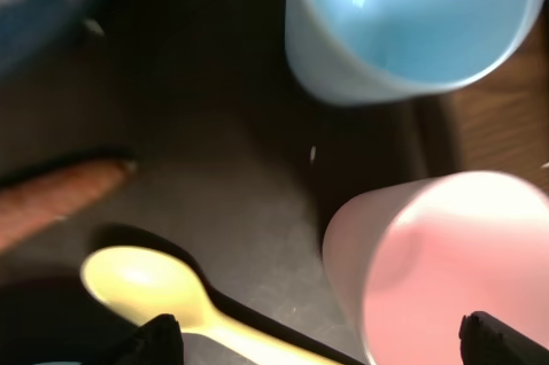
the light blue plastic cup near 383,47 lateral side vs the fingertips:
Right.
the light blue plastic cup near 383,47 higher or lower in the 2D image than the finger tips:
Higher.
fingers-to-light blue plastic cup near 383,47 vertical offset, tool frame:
6 cm up.
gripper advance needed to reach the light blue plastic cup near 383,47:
13 cm.
